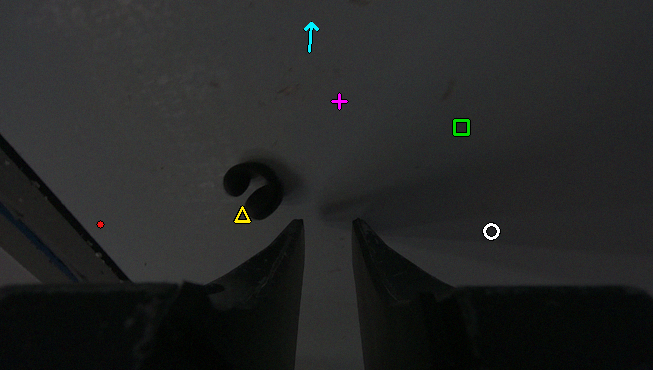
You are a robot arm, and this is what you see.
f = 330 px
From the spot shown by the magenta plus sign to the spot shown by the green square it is 4.2 cm.
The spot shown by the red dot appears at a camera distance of 22.1 cm.
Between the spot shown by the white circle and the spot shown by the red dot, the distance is 23.6 cm.
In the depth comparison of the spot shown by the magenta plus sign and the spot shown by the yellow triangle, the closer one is the spot shown by the magenta plus sign.
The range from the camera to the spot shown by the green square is 10.8 cm.
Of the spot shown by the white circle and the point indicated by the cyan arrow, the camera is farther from the spot shown by the white circle.
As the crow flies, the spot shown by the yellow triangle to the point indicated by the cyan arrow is 10.1 cm.
